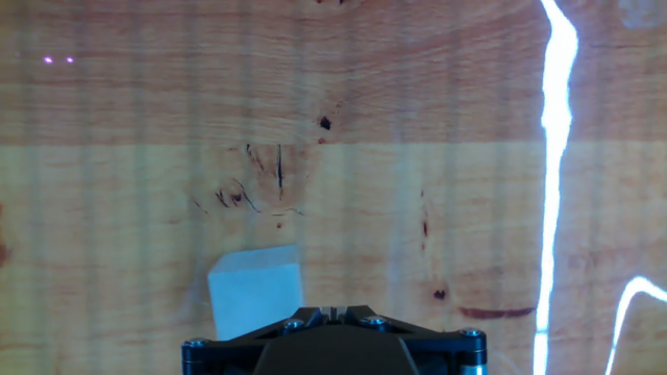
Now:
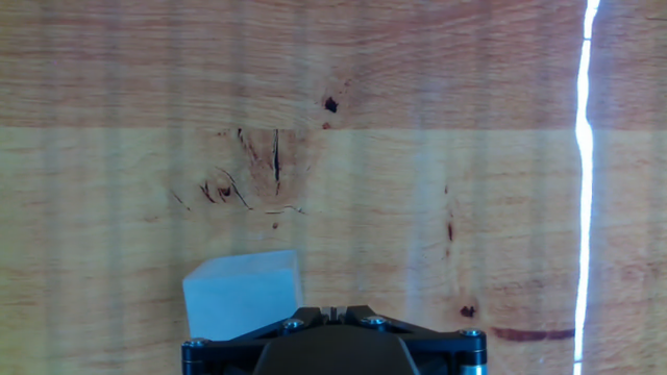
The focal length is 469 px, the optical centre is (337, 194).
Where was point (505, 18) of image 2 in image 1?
[472, 48]
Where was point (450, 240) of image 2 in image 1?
[425, 235]
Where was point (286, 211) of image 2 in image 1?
[288, 213]
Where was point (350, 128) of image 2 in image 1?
[342, 143]
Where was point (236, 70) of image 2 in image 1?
[244, 94]
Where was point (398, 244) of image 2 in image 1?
[382, 239]
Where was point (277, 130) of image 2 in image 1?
[280, 145]
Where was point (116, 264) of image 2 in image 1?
[145, 259]
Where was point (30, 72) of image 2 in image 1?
[67, 97]
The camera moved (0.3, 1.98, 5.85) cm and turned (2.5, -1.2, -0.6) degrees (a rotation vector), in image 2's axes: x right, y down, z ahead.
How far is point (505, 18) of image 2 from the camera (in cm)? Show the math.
In image 1: (472, 48)
Lens distortion: small
Corrected for the turn = (472, 48) rotated by (-2.5, 1.2, 0.6) degrees = (482, 71)
Parallax in y = 71 - 18 = 53 px
Pixels from centre = 71 - 194 = -123 px
Depth = (focal length · move down - pixels from centre · move ahead) / parallax = (469 · 1.98 - (-123) · 5.85) / 53 = (928.62 - (-719.55)) / 53 = 1648.17 / 53 = 31.1 cm
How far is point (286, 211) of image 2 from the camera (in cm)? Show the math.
In image 1: (288, 213)
Lens distortion: small
Corrected for the turn = (288, 213) rotated by (-2.5, 1.2, 0.6) degrees = (297, 233)
Parallax in y = 233 - 211 = 22 px
Pixels from centre = 233 - 194 = 39 px
Depth = (focal length · move down - pixels from centre · move ahead) / parallax = (469 · 1.98 - 39 · 5.85) / 22 = (928.62 - 228.15) / 22 = 700.47 / 22 = 31.8 cm
